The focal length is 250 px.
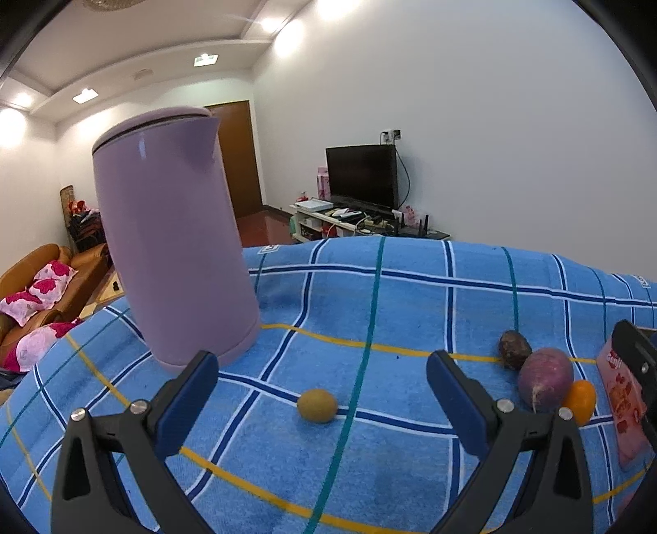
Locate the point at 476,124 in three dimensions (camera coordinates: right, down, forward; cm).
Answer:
(83.2, -83.4, 95.5)

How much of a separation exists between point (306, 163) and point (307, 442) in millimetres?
2875

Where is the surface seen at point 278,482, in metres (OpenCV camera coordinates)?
(-0.027, 0.124, 0.117)

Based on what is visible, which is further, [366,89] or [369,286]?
[366,89]

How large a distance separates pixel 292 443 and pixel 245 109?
4629 mm

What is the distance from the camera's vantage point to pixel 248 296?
24.5 cm

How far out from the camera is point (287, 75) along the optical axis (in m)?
2.291

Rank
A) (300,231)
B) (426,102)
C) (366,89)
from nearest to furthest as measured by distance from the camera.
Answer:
(426,102)
(366,89)
(300,231)

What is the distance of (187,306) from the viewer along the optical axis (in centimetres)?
18.5

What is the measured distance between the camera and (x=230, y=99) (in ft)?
10.604

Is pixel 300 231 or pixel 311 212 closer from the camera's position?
pixel 311 212

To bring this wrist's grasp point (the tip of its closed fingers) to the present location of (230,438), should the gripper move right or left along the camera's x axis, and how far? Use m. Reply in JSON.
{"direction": "left", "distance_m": 0.064}

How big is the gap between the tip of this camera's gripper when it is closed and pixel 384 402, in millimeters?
81

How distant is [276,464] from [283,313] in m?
0.173

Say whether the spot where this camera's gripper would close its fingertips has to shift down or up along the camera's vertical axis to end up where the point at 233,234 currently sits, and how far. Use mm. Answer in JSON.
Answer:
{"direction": "up", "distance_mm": 77}

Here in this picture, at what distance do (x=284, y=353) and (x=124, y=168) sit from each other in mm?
206

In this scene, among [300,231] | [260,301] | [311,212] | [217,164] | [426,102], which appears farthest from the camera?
[300,231]

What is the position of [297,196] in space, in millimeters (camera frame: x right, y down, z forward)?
(-309, -1087, 3101)

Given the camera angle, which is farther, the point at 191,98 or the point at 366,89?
the point at 191,98

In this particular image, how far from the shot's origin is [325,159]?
2308mm

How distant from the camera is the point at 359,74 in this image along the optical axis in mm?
1465

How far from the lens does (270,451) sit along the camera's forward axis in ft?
0.453

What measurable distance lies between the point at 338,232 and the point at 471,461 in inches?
73.82

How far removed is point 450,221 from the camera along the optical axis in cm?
136.1

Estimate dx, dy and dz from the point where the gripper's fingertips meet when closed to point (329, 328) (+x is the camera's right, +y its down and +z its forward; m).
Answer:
(0.008, 0.013, 0.119)

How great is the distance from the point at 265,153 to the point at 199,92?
5.569 feet

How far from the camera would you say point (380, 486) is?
0.365 feet
